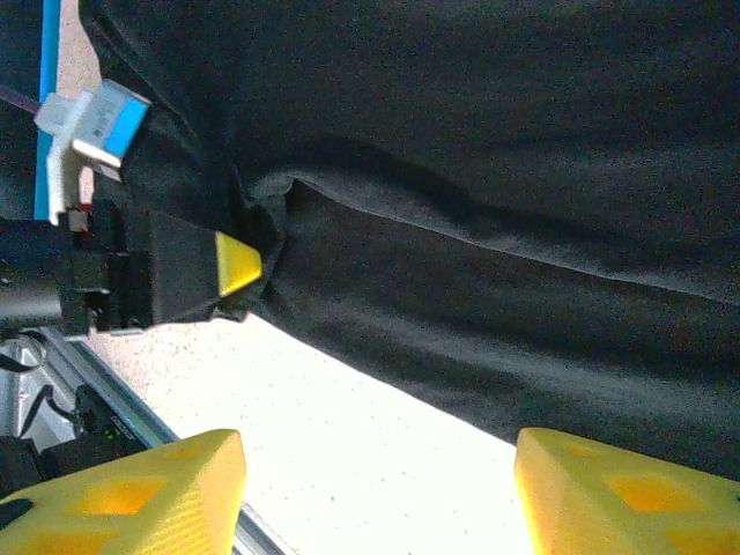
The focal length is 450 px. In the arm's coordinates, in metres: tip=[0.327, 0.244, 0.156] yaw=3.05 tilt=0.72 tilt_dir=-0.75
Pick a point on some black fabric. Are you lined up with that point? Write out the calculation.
Black fabric: pixel (483, 193)
Going straight down, the gripper lands at: (552, 344)
Offset right in the picture ~ -0.032 m
Offset up in the picture ~ 0.070 m
Picture right, in the arm's axes = (cos(yaw), sin(yaw)) = (cos(3.05), sin(3.05)) = (-0.996, 0.091)
Picture up, in the arm's axes = (-sin(yaw), cos(yaw)) = (-0.091, -0.996)
Move = offset right * picture right + offset up * picture up = -0.032 * (-0.996, 0.091) + 0.070 * (-0.091, -0.996) = (0.026, -0.073) m
Goal = tip + move = (0.327, 0.244) + (0.026, -0.073) = (0.353, 0.171) m
Distance to move = sqrt(0.026**2 + (-0.073)**2) = 0.077 m
Lined up (within 0.02 m)? 0.077 >= 0.02, so no
